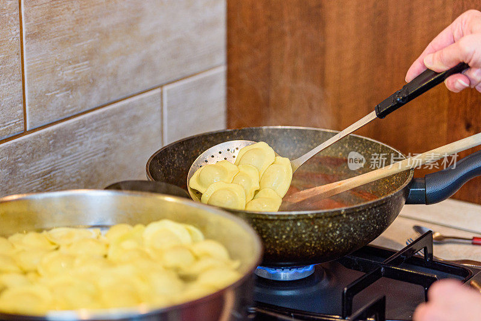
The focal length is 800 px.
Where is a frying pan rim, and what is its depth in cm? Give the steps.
Location: (299, 212)
Opposite edges: (149, 158), (403, 189)
Size in pixels = √((403 − 149)² + (189 − 158)²) = 256 px
Actual size ≈ 26.8 cm
Depth = focal length × actual size / size in pixels = 800 × 26.8 / 256 = 83.8 cm
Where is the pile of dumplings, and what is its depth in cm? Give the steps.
Location: (245, 180)
Opposite edges: (191, 187), (291, 173)
Size in pixels = √((291 − 191)² + (187 − 173)²) = 101 px
Actual size ≈ 12.3 cm
Depth = focal length × actual size / size in pixels = 800 × 12.3 / 101 = 97.4 cm
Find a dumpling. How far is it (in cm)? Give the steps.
Location: (68, 235)
Opposite edges: (45, 236), (95, 233)
Size in pixels = √((95 − 45)² + (236 − 233)²) = 50 px
Actual size ≈ 5.0 cm
Depth = focal length × actual size / size in pixels = 800 × 5.0 / 50 = 80.0 cm
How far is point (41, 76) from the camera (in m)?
1.015
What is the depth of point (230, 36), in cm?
137.4
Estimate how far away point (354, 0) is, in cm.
121.5
